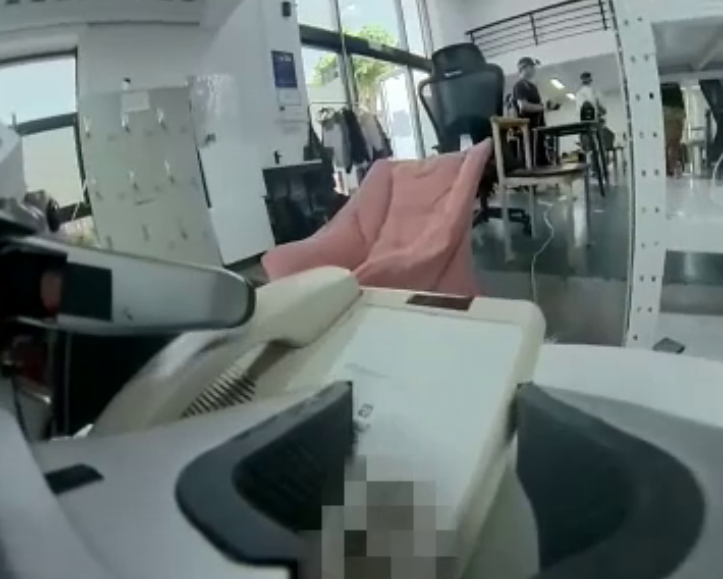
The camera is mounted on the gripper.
Which would the camera see as farther away: the spot at pixel x=540, y=115 or the spot at pixel x=286, y=86? Format: JSON

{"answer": "spot at pixel x=286, y=86"}

Which would the camera see as farther away: the spot at pixel x=290, y=245 or the spot at pixel x=516, y=104? Format: JSON

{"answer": "spot at pixel x=516, y=104"}

What distance separates the spot at pixel x=259, y=76 from the camera in m? Format: JSON

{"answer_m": 2.95}

How far does the spot at pixel x=239, y=9 lie from the point of view of this shot in m? Format: JSON

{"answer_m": 2.57}

depth of the spot at pixel x=257, y=147
Give it in m. Format: JSON

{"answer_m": 3.01}

